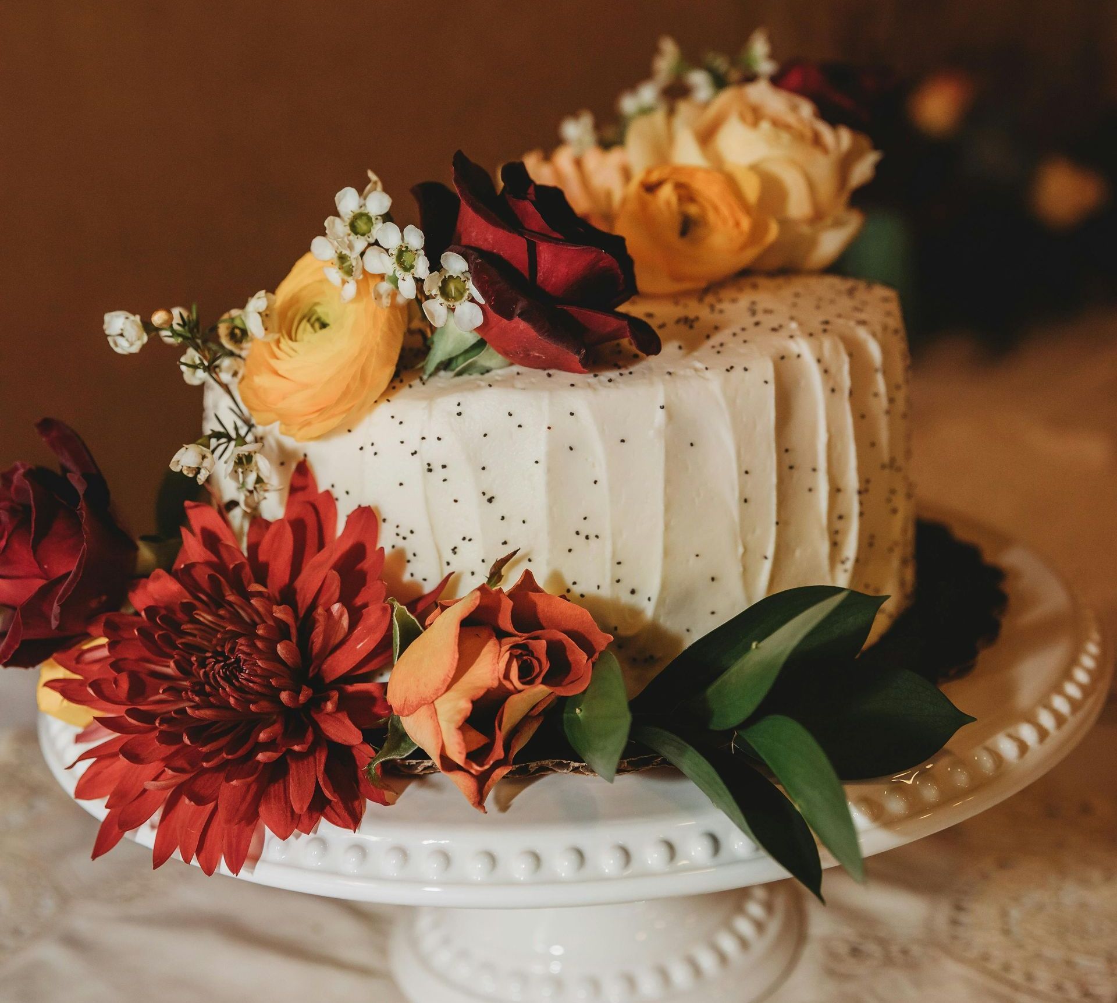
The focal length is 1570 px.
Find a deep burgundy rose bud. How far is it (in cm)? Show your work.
Pixel: (534, 268)
Endpoints: (429, 183), (650, 354)
Span in pixels = √((650 − 429)² + (354 − 183)²) = 279 px
True span ≈ 6.0 cm
Distance from the camera = focal length × true span / span in pixels = 1570 × 6.0 / 279 = 33.8 cm
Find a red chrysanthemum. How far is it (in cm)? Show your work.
Pixel: (240, 682)
Endpoints: (99, 853), (361, 508)
Span in pixels = √((361 − 99)² + (853 − 508)²) = 433 px
True span ≈ 9.3 cm
Distance from the camera = focal length × true span / span in pixels = 1570 × 9.3 / 433 = 33.7 cm
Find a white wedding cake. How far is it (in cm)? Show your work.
Pixel: (654, 465)
Endpoints: (229, 499), (905, 438)
Span in pixels = √((905 − 229)² + (499 − 438)²) = 679 px
True span ≈ 15.2 cm
Distance from the camera = focal length × true span / span in pixels = 1570 × 15.2 / 679 = 35.1 cm
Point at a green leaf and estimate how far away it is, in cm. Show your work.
Pixel: (758, 630)
Endpoints: (633, 708), (881, 598)
Span in pixels = √((881 − 633)² + (708 − 598)²) = 271 px
True span ≈ 5.9 cm
Distance from the camera = focal length × true span / span in pixels = 1570 × 5.9 / 271 = 34.2 cm
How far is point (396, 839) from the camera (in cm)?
33.1
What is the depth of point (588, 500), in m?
0.343
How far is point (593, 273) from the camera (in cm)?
33.6
